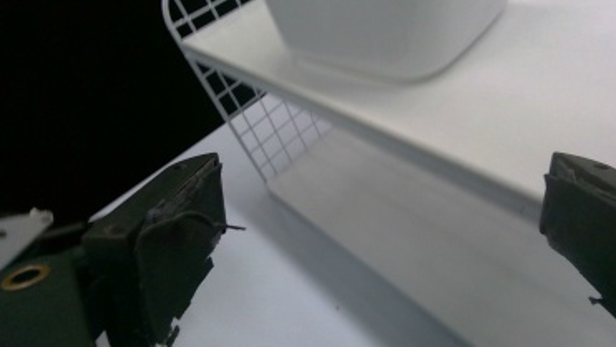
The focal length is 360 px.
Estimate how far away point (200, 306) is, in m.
0.354
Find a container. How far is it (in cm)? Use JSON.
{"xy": [389, 5], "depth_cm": 14.7}
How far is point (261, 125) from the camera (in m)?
0.546
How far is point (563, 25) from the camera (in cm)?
18.5
